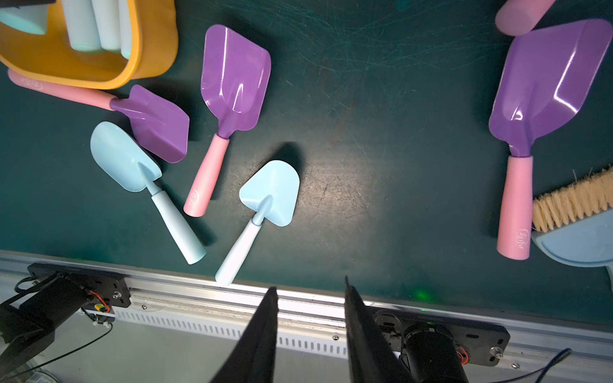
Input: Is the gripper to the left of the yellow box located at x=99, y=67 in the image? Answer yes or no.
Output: no
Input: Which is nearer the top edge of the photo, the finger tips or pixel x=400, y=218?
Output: Pixel x=400, y=218 is closer to the top edge than the finger tips.
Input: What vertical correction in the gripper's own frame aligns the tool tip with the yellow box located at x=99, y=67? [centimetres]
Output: The up/down move of the end effector in its own frame that lines it up with the yellow box located at x=99, y=67 is 8.7 centimetres up.
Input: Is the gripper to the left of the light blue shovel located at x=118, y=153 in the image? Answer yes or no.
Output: no
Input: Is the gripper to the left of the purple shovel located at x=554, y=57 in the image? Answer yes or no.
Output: yes
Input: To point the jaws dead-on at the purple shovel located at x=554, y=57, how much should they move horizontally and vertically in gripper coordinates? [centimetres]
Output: The in-plane displacement from the gripper axis to the purple shovel located at x=554, y=57 amounts to 20.5 centimetres to the right and 9.4 centimetres up.
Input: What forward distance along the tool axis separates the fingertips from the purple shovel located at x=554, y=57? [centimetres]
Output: It's 14.2 centimetres.
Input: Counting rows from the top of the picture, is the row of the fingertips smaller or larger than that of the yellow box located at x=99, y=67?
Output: The row number is larger for the fingertips.
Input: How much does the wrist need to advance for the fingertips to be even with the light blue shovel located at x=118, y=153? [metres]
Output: The light blue shovel located at x=118, y=153 is 0.199 metres ahead.
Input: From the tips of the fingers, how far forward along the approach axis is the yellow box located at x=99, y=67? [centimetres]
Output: Around 18.1 centimetres to go.
